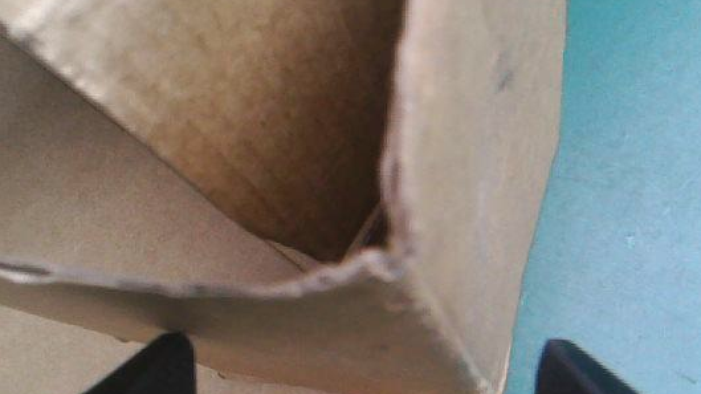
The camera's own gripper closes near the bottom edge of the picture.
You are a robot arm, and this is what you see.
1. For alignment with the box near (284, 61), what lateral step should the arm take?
1.2 cm left
